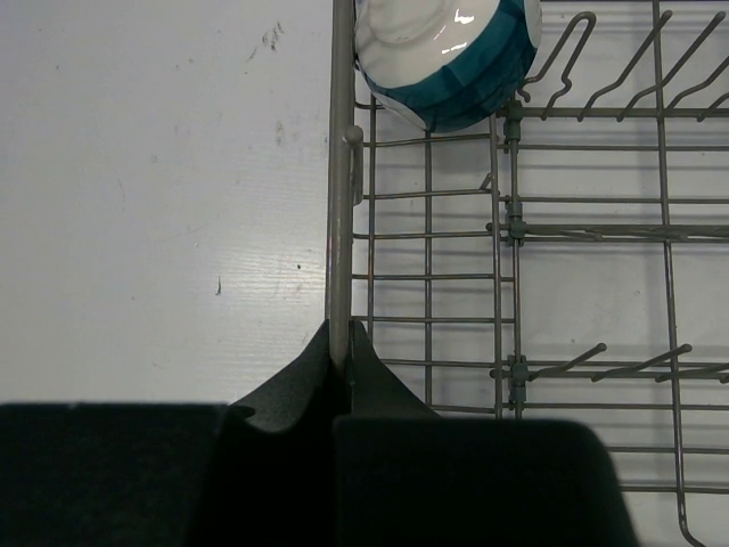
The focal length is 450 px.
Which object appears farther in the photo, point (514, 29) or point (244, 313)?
point (244, 313)

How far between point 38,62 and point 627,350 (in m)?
0.533

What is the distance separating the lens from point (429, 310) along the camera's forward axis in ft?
1.111

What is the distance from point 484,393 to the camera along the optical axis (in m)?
0.332

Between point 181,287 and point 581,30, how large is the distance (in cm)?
38.0

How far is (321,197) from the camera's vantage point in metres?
0.356

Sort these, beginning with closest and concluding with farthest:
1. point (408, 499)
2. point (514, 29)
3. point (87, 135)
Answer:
point (408, 499) < point (514, 29) < point (87, 135)

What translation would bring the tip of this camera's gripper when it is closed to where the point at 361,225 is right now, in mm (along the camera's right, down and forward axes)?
(5, -58, 199)

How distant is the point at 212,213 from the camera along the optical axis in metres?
0.357

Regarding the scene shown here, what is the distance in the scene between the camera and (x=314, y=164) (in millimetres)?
359

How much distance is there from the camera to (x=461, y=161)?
0.349 m

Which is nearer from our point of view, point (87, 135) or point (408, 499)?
point (408, 499)

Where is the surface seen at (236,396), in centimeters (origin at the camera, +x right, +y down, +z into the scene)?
(-9.7, 9.2, 34.1)

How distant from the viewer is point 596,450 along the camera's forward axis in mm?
32

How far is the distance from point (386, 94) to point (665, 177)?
0.230 m

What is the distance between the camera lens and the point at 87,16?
1.243 feet

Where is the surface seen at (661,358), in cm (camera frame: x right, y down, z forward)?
(21.8, 6.0, 32.2)

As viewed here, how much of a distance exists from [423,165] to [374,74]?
0.103m

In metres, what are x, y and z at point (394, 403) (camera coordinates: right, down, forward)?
(0.006, 0.023, 0.081)

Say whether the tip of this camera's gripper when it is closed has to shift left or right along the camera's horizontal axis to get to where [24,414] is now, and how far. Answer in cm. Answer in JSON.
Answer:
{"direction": "left", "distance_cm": 2.0}

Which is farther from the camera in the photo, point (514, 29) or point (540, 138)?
point (540, 138)

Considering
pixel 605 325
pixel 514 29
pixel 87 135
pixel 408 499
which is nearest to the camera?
pixel 408 499

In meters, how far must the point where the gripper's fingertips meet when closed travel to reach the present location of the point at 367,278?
0.190

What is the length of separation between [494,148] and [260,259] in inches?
7.79

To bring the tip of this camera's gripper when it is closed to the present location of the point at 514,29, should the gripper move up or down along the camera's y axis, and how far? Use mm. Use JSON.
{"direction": "up", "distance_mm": 149}

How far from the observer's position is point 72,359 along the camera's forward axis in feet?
1.141

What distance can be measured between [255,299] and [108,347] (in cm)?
12.2
